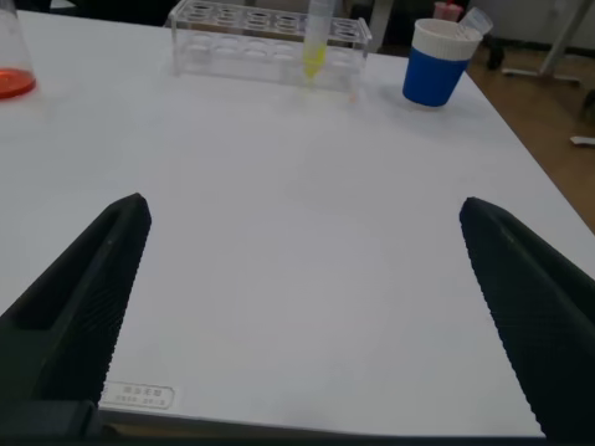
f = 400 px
I need to know which of the surface at (329, 128) and the surface at (424, 385) is farther from the camera. Answer: surface at (329, 128)
I need to know which of the blue cup @ (436, 61) and the surface at (466, 102) is farther from the camera. Answer: surface at (466, 102)
I need to know which of the surface at (106, 190) and the surface at (528, 180) is farther from the camera. Answer: surface at (528, 180)
What's the z-distance of the surface at (379, 95) from the camera? Use centimetres. Digits only. Answer: 53.6
The surface at (309, 29): less than 100 cm from camera? (Y/N) Answer: Y
How far is the blue cup @ (436, 61) away from the surface at (309, 29)? Use centimetres. Digits only. Answer: 15.3
